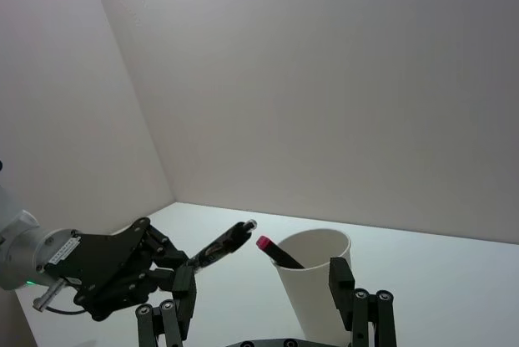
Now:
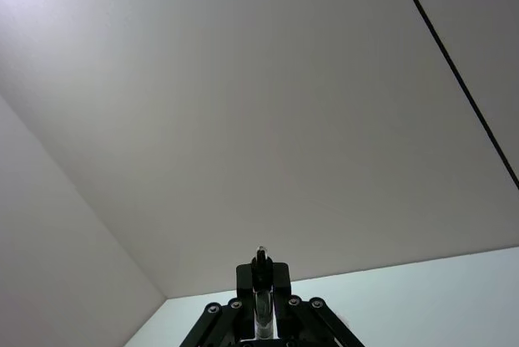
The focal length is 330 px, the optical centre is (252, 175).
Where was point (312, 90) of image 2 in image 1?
[396, 39]
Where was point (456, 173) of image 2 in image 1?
[494, 167]
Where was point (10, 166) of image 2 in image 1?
[84, 17]
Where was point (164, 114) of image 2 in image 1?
[244, 16]
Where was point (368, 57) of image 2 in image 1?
[466, 23]
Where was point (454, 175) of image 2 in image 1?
[490, 168]
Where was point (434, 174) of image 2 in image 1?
[472, 160]
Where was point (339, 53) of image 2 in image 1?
[439, 9]
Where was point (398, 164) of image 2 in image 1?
[443, 139]
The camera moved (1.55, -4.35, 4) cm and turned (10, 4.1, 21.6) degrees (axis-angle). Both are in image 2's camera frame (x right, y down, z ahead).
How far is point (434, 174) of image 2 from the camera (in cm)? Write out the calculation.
Match in image 1: (472, 160)
Lens distortion: small
Without the rotation = (472, 160) rotated by (-10, -4.1, -21.6) degrees = (428, 144)
Disparity in y = 144 - 174 = -30 px
Pixels from centre = 144 - 175 = -31 px
Depth = (focal length * move down - pixels from centre * move ahead) / disparity = (330 * (-4.35) - (-31) * 4) / (-30) = (-1435.5 - (-124)) / (-30) = -1311.5 / (-30) = 43.7 cm
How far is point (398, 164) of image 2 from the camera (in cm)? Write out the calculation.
Match in image 1: (443, 139)
Lens distortion: small
Without the rotation = (443, 139) rotated by (-10, -4.1, -21.6) degrees = (395, 136)
Disparity in y = 136 - 164 = -28 px
Pixels from centre = 136 - 175 = -39 px
Depth = (focal length * move down - pixels from centre * move ahead) / disparity = (330 * (-4.35) - (-39) * 4) / (-28) = (-1435.5 - (-156)) / (-28) = -1279.5 / (-28) = 45.7 cm
